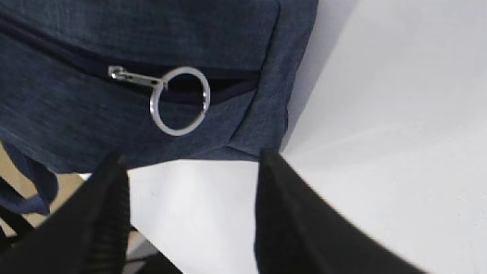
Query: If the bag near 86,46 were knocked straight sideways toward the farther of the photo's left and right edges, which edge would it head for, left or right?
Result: right
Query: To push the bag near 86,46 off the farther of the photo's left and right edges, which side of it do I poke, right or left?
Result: left
